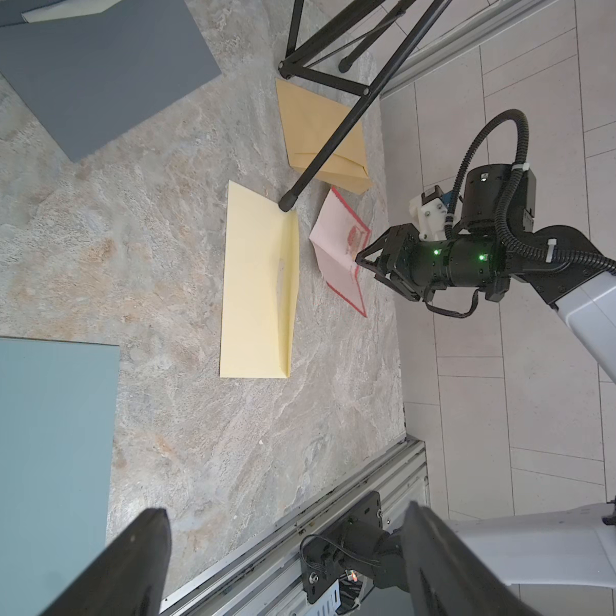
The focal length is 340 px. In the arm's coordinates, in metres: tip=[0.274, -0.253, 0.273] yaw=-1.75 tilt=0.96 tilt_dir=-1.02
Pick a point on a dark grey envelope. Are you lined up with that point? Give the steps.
Dark grey envelope: at (102, 69)
Spot straight below the gripper: (48, 420)
Gap right in the picture ~ 0.019 m
Gap up in the picture ~ 0.288 m
Picture right, in the arm's axes = (cos(yaw), sin(yaw)) = (cos(-1.75), sin(-1.75)) = (-0.178, -0.984)
Picture up, in the arm's axes = (-sin(yaw), cos(yaw)) = (0.984, -0.178)
Move = gap right * picture right + gap up * picture up = 0.019 * (-0.178, -0.984) + 0.288 * (0.984, -0.178) = (0.280, -0.070) m
New position = tip + move = (0.274, -0.253) + (0.280, -0.070) = (0.554, -0.323) m
Distance to move = sqrt(0.280**2 + (-0.070)**2) = 0.289 m
Lined up (within 0.02 m)? 0.289 >= 0.02, so no
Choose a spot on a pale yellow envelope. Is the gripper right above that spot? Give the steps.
Pale yellow envelope: at (263, 229)
Spot straight below the gripper: (48, 420)
Gap right in the picture ~ 0.216 m
Gap up in the picture ~ 0.202 m
Picture right, in the arm's axes = (cos(yaw), sin(yaw)) = (cos(-1.75), sin(-1.75)) = (-0.178, -0.984)
Picture up, in the arm's axes = (-sin(yaw), cos(yaw)) = (0.984, -0.178)
Move = gap right * picture right + gap up * picture up = 0.216 * (-0.178, -0.984) + 0.202 * (0.984, -0.178) = (0.160, -0.248) m
New position = tip + move = (0.274, -0.253) + (0.160, -0.248) = (0.434, -0.501) m
Distance to move = sqrt(0.160**2 + (-0.248)**2) = 0.295 m
Lined up (within 0.02 m)? 0.295 >= 0.02, so no
